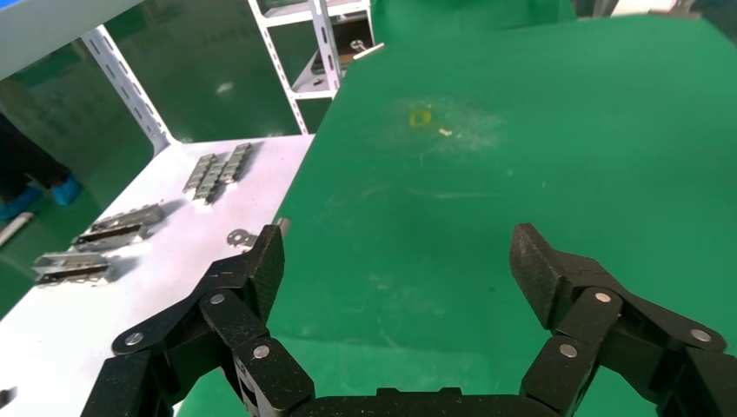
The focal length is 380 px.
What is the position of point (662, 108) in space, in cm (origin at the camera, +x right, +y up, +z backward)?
(42.7, 15.3, -54.5)

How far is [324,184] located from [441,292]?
24.9cm

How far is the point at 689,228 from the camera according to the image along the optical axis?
0.40 metres

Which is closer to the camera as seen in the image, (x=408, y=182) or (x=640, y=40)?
(x=408, y=182)

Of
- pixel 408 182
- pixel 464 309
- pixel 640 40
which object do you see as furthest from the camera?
pixel 640 40

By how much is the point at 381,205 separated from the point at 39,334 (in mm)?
460

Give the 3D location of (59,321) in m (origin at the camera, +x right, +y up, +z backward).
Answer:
(-0.395, -0.138, -0.477)

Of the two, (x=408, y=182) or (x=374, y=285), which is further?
(x=408, y=182)

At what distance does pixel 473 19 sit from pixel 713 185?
55.91 inches

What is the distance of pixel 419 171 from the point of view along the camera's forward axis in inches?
21.50

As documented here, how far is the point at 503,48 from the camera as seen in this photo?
76.0cm

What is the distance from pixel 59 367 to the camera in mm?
430

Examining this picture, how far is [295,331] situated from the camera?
39.9 centimetres

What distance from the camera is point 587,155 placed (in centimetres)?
50.7

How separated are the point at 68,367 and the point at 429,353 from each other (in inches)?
16.11

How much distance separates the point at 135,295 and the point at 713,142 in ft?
2.54

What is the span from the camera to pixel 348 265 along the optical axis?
0.45 meters

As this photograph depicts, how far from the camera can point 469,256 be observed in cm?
42.9

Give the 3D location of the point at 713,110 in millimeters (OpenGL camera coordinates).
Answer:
(479, 143, -523)

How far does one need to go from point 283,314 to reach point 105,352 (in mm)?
218

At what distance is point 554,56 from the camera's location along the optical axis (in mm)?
700

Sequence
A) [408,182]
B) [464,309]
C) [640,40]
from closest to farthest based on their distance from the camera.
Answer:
[464,309]
[408,182]
[640,40]

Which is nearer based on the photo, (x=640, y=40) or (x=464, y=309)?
(x=464, y=309)
